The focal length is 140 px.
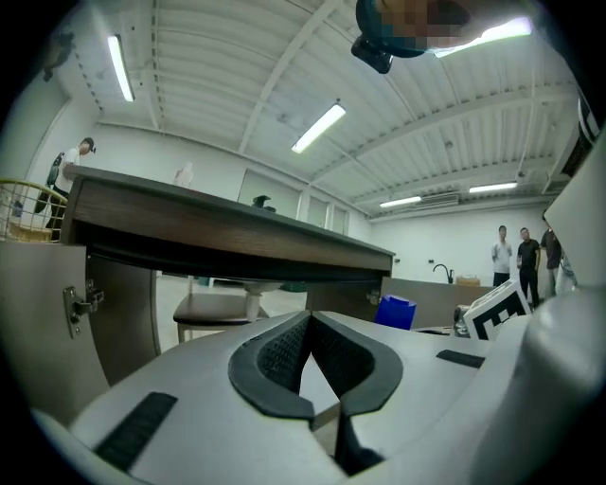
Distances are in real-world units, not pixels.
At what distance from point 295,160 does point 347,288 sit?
323.2 centimetres

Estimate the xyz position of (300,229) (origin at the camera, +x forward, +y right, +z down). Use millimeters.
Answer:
(237, -7, -20)

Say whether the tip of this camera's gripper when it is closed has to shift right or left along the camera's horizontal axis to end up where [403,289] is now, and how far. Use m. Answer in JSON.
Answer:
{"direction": "right", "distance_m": 0.314}

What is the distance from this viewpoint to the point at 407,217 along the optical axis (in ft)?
13.303

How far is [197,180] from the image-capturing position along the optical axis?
234.4 cm

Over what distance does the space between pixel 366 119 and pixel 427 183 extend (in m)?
2.133

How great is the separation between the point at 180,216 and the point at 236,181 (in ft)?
10.757

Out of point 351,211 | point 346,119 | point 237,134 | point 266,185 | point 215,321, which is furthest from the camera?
point 351,211

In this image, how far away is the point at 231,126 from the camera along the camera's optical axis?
2080 mm

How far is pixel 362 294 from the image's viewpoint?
0.525 m

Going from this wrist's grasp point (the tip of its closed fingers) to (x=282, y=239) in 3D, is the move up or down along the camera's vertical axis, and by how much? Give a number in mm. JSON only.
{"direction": "up", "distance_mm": 57}

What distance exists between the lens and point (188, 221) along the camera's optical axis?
0.480 ft

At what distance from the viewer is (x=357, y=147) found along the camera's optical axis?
2.342 metres

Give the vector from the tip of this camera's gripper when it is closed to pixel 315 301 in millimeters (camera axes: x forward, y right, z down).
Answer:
(614, 49, 267)

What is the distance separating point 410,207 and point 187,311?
5.182 metres

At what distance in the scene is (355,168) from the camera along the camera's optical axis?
2.964m

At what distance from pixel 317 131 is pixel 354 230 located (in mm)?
3454

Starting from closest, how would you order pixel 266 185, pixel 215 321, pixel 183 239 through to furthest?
pixel 183 239, pixel 215 321, pixel 266 185

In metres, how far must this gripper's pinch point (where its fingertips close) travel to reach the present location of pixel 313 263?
0.161

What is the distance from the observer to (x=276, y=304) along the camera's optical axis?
6.391 ft

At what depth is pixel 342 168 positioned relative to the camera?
2797 mm

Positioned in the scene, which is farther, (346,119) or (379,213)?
(379,213)

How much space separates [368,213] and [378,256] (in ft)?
16.579

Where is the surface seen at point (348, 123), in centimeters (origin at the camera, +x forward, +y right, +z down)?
(186.6, 70.6, -190.5)

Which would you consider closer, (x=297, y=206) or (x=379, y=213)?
(x=297, y=206)

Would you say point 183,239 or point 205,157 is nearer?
point 183,239

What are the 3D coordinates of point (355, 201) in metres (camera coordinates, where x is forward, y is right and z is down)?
(4.301, 1.599, -1.277)
